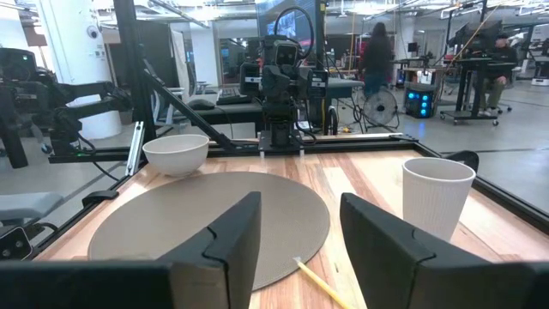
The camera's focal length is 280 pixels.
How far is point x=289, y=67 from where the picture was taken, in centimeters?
60.1 centimeters
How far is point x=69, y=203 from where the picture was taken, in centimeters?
54.8 centimeters
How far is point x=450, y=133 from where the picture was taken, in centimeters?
383.2 centimeters
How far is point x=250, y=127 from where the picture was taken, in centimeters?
114.2 centimeters
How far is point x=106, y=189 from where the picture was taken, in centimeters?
61.4 centimeters
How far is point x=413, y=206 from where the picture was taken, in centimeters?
35.8 centimeters
